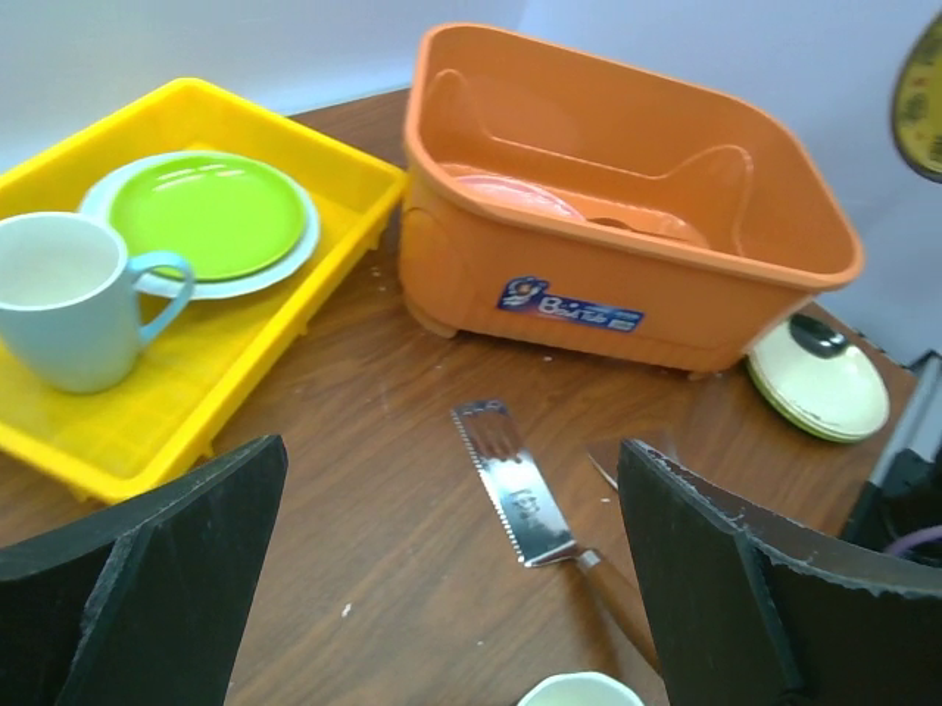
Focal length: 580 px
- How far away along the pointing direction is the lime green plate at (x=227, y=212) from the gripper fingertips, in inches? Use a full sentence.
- Along where the gripper points, the separation between its tips and the lime green plate at (x=227, y=212) is 13.2 inches.
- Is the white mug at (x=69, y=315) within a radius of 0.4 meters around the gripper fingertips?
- yes
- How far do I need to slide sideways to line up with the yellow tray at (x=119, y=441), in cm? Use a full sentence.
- I need to move sideways to line up with the yellow tray at (x=119, y=441), and the move is 23.4 centimeters to the left.
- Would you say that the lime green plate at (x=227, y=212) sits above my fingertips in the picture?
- Yes.
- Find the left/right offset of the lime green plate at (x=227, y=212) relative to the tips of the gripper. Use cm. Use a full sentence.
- The off-center distance of the lime green plate at (x=227, y=212) from the gripper centerline is 20.4 centimeters to the left.
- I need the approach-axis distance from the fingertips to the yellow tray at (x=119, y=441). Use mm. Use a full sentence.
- The forward offset of the yellow tray at (x=119, y=441) from the gripper's fingertips along the gripper's pointing direction is 134 millimeters.
